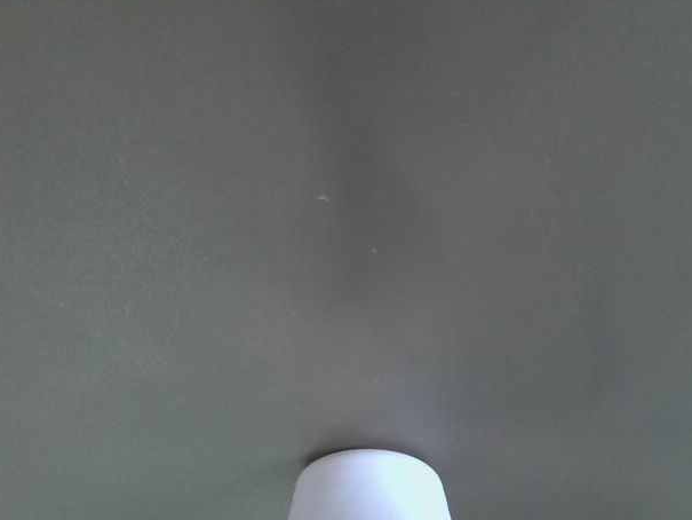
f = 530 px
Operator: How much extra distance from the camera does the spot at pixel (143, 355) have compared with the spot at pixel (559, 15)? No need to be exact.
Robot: It's 69 millimetres deeper.
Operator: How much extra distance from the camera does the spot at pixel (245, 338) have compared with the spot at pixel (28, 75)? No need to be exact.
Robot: It's 53 millimetres deeper.
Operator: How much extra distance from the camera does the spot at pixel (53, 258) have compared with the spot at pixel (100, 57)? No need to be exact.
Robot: It's 35 millimetres deeper.
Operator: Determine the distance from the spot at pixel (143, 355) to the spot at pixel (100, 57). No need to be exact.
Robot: approx 94 millimetres
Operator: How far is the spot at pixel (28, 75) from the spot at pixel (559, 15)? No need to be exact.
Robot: Just about 102 millimetres.
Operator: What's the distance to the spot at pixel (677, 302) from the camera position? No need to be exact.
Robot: 144 millimetres, roughly.
